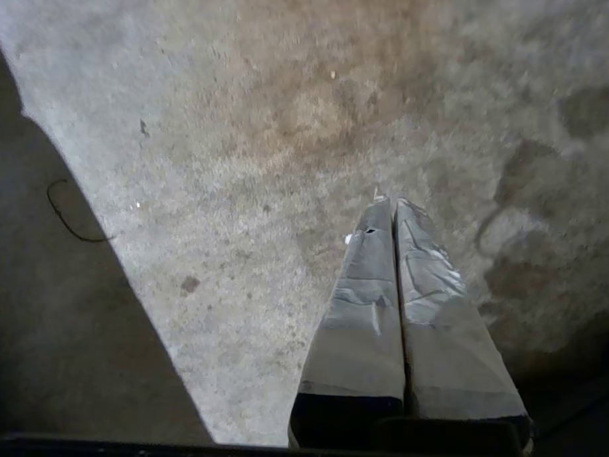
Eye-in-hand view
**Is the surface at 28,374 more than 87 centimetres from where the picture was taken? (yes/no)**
no

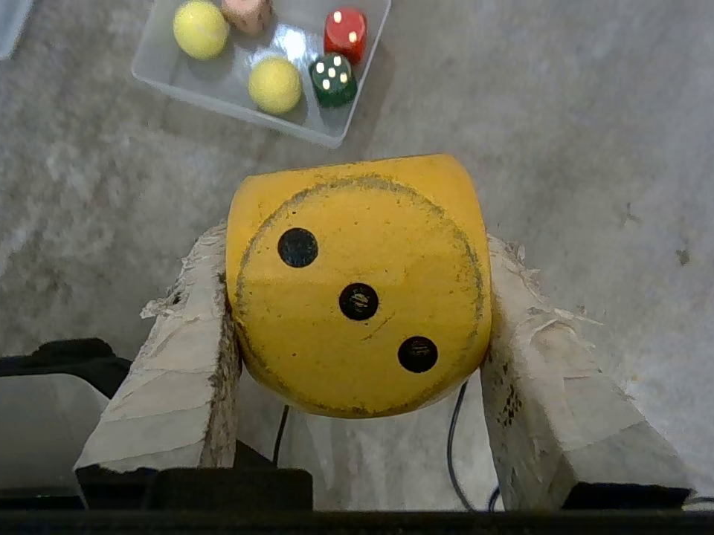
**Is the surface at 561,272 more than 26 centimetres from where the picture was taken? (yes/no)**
yes

